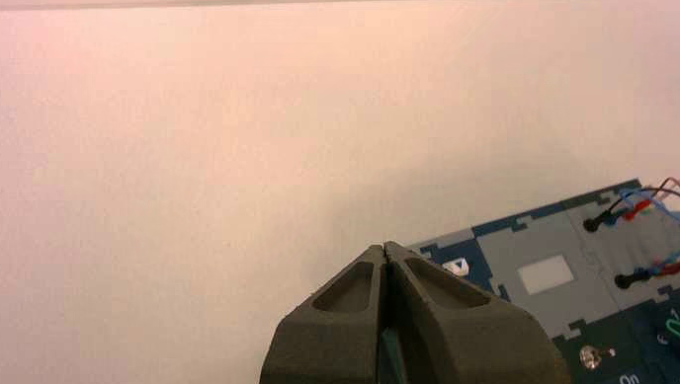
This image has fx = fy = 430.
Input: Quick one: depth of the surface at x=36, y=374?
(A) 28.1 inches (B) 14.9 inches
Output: B
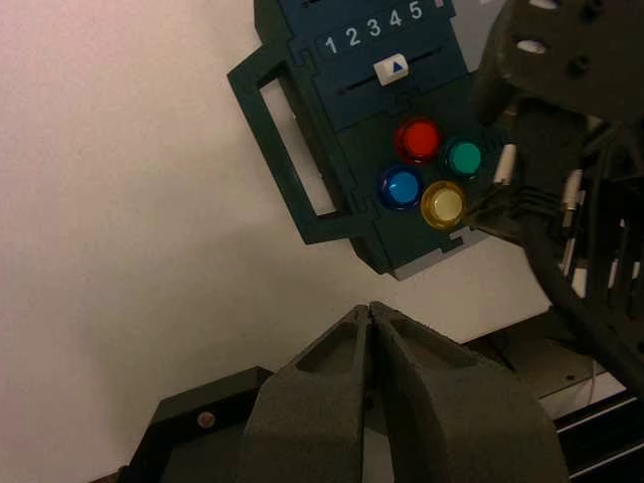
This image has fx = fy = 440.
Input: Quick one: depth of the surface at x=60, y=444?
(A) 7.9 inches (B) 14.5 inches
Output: B
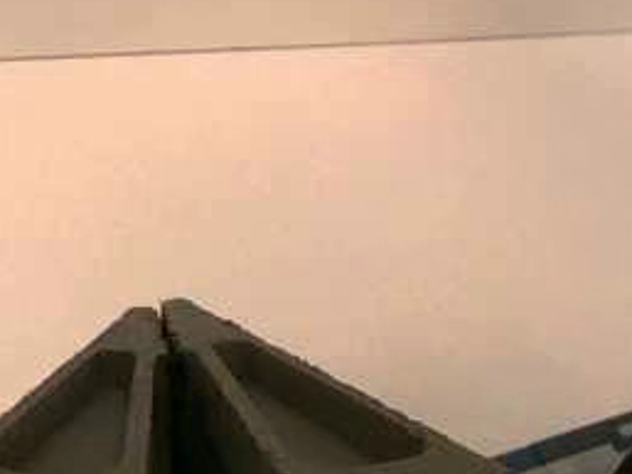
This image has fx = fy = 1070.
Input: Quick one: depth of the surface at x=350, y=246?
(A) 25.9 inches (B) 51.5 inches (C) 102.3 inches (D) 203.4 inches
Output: A
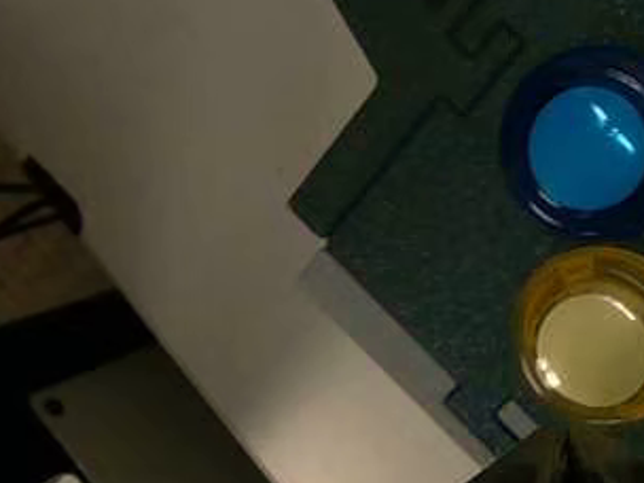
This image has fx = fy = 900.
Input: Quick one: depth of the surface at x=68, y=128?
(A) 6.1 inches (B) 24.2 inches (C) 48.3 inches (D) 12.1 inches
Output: D
